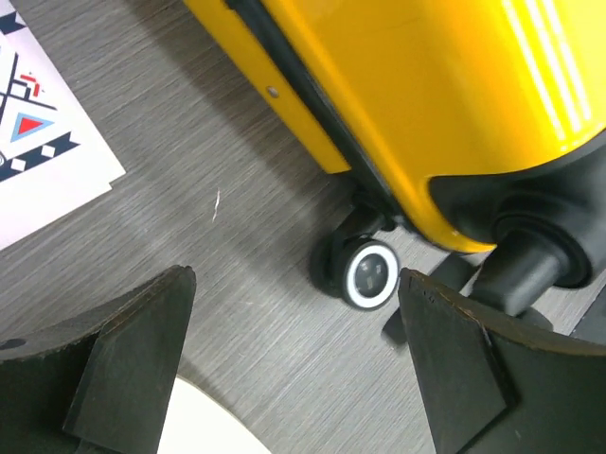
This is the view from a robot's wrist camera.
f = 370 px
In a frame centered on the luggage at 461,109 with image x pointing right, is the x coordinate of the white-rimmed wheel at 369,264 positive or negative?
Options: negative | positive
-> negative
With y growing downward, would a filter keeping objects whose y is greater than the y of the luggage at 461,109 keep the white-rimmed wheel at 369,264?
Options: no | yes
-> yes
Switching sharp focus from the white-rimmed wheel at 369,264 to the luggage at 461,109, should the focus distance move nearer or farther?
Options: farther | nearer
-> nearer
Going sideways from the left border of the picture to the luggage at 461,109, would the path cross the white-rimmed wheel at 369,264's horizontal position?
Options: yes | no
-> yes
